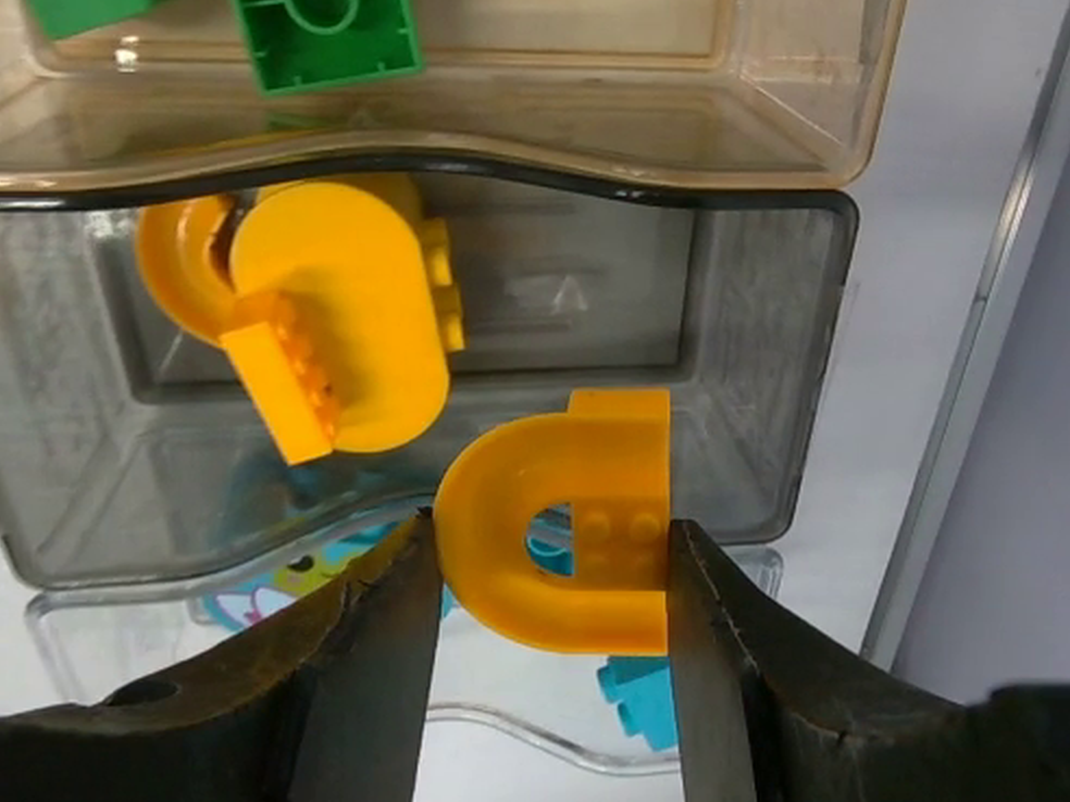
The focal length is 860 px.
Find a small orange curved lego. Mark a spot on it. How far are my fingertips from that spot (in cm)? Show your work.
Where the fingertips would meet: pixel (552, 536), depth ≈ 14.9 cm
Small orange curved lego: pixel (592, 457), depth ≈ 13.4 cm
Ahead = object depth − fingertip depth = 13.4 − 14.9 = -1.5 cm
Right of the fingertips ≈ 0.7 cm
Down from the fingertips ≈ -1.4 cm
Distance = √(ahead² + right² + down²) = √((-1.5)² + 0.7² + (-1.4)²) = 2.2 cm
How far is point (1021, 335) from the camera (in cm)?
26.7
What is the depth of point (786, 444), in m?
0.185
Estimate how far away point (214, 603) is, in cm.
21.5
